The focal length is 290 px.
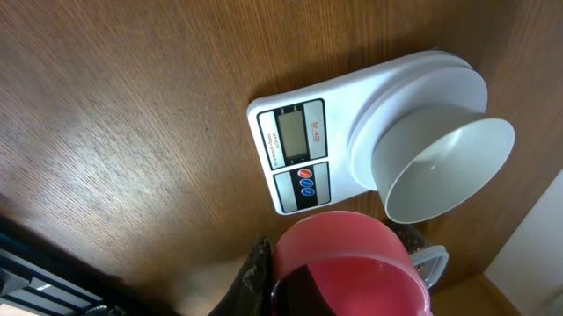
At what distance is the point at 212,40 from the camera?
0.195 m

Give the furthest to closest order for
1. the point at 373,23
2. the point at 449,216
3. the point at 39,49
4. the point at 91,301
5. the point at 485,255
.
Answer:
the point at 485,255
the point at 449,216
the point at 91,301
the point at 373,23
the point at 39,49

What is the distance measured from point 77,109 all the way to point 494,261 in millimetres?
1032

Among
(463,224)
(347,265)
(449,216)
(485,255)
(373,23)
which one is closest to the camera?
(347,265)

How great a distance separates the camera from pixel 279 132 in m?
0.243

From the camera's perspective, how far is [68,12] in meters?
0.161

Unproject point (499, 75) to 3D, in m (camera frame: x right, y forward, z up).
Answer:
(0.237, 0.309, 0.090)

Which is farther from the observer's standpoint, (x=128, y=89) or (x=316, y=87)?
(x=316, y=87)

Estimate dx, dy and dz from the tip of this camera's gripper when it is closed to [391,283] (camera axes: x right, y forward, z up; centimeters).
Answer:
(3.8, -0.1, -0.8)

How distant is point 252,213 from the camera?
0.332 metres

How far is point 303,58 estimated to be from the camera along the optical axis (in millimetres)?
224

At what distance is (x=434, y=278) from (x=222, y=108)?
0.452 metres

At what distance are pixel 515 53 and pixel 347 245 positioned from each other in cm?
33.9

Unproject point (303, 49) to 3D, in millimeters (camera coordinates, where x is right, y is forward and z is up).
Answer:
(16, 219, 84)

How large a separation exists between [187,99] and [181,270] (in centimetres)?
24.8

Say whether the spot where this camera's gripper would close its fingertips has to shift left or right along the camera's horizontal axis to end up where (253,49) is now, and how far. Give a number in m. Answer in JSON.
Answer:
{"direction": "left", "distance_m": 0.020}

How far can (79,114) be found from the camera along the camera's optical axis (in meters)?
0.200

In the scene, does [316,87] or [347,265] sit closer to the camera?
[347,265]

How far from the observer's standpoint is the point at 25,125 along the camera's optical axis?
19.3 cm

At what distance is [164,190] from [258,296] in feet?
0.765

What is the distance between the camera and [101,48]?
0.178 meters

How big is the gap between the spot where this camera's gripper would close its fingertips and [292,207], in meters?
0.226

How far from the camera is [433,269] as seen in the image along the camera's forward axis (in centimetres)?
46.3

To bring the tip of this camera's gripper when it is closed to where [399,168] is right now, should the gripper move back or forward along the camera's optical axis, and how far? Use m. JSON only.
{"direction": "forward", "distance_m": 0.122}

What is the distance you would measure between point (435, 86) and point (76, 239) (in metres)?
0.357

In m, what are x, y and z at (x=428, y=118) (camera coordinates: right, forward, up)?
(0.116, 0.224, 0.031)
